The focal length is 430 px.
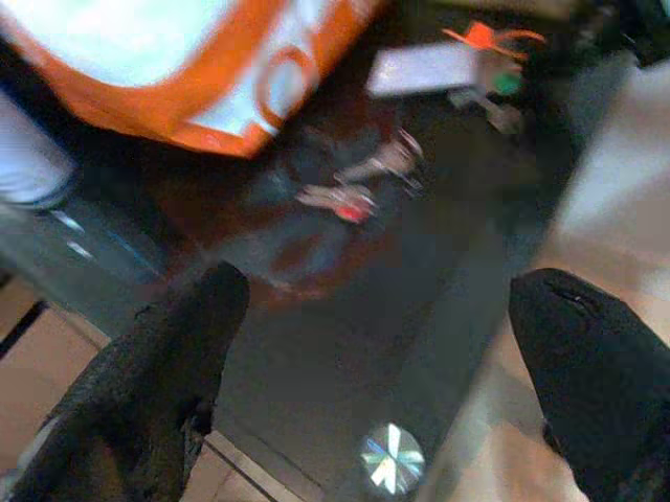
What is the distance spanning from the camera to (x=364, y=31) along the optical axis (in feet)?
1.419

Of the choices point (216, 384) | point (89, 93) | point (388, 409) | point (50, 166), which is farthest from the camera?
point (50, 166)

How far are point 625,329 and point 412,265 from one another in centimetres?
21.4

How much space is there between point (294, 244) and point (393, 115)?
0.462 feet

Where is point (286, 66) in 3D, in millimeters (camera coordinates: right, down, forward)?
(-44, -153, 354)

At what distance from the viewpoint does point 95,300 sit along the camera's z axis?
34.5 cm

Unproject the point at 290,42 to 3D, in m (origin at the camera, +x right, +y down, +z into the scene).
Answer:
(-0.039, -0.171, 0.349)

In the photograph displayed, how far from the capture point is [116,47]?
0.277 m

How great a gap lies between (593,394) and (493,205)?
23.5 cm

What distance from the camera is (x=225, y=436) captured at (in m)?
0.261

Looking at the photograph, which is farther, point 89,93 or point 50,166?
point 50,166

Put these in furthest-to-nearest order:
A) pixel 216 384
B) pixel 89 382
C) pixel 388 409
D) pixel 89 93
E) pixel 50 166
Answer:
pixel 50 166 > pixel 89 93 > pixel 388 409 > pixel 216 384 > pixel 89 382

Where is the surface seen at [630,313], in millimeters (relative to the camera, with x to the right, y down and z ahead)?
(51, 11, 75)

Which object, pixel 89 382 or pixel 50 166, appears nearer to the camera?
pixel 89 382

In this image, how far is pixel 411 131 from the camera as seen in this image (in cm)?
34.3

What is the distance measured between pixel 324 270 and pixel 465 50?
0.234m

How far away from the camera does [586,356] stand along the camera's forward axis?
73mm

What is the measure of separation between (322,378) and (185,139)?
210 millimetres

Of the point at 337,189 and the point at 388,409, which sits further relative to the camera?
the point at 337,189

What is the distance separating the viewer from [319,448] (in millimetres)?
245

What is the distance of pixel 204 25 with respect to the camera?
0.292 metres

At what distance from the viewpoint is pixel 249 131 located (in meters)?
0.354

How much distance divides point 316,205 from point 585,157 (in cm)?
19.4
